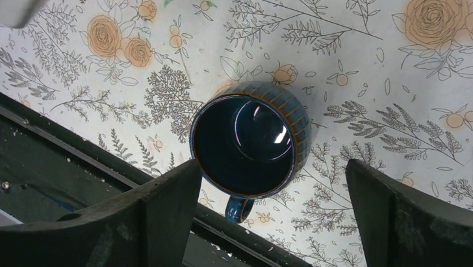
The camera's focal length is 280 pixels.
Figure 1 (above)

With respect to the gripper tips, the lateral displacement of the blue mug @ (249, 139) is 2.1 cm left.
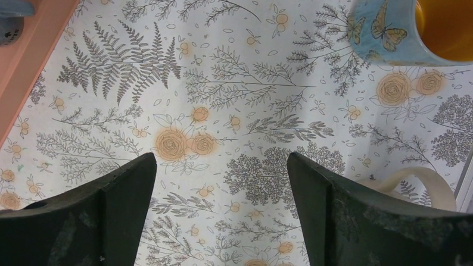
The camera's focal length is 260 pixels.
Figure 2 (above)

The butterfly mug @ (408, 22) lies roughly 16.9 cm from the fingertips.
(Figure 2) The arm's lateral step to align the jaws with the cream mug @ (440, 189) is 18.1 cm right.
